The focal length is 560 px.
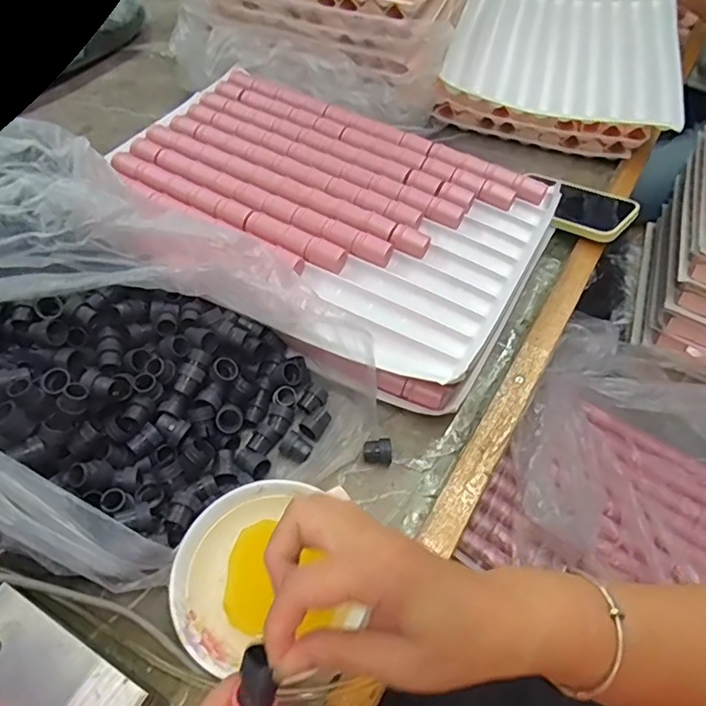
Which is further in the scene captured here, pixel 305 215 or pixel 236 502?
pixel 305 215

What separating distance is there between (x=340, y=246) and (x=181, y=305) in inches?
6.19

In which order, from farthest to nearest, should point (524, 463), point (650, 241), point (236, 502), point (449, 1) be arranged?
point (650, 241) → point (449, 1) → point (524, 463) → point (236, 502)

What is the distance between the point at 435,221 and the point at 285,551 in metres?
0.40

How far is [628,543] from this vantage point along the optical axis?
27.24 inches

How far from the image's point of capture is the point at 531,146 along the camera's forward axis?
775 millimetres

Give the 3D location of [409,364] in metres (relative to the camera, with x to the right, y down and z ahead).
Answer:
(0.046, 0.010, 0.465)

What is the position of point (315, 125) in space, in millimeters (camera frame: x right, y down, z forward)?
(-43, -262, 650)

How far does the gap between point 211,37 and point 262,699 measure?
0.75 metres

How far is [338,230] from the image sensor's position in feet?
1.79

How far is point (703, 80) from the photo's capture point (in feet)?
3.60

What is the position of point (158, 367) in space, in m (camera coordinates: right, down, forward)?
(-0.157, 0.012, 0.457)

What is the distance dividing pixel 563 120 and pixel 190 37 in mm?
505

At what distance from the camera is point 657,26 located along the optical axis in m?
0.81

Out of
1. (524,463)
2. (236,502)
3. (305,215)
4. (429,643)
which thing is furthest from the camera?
(524,463)

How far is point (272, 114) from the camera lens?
66.4cm

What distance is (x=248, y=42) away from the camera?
719 millimetres

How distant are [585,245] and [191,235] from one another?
0.43 meters

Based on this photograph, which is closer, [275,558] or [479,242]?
[275,558]

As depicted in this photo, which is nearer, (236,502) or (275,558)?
(275,558)

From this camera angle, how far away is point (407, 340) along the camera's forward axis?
48.5 centimetres

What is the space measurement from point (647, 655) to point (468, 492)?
0.538 feet

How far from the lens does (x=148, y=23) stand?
0.92 metres
